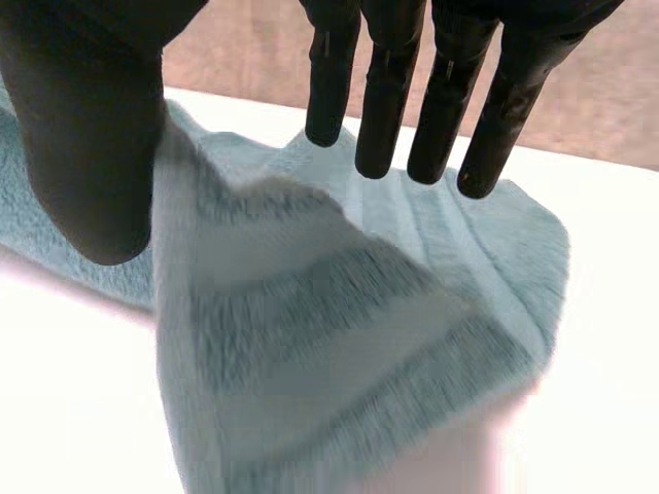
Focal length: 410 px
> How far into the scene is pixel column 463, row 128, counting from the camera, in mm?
609 millimeters.
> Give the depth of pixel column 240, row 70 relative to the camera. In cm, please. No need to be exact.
66 centimeters.
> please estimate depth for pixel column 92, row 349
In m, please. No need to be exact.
0.25 meters.
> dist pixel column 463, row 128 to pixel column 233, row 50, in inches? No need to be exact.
15 inches.
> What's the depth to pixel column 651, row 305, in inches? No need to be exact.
13 inches.
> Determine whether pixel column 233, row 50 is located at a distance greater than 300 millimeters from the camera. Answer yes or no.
Yes.
